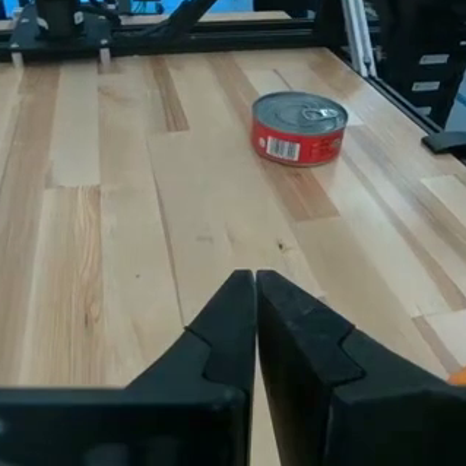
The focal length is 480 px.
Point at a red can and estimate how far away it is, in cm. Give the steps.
Position in the image: (301, 120)
Endpoints: (253, 126), (344, 131)
Span in pixels = sqrt((344 - 253)^2 + (131 - 126)^2) = 91 px
True span ≈ 7.7 cm
Distance from the camera = focal length * true span / span in pixels = 480 * 7.7 / 91 = 40.6 cm
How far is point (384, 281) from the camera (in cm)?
30.4
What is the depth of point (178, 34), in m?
0.625
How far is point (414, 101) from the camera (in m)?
0.738
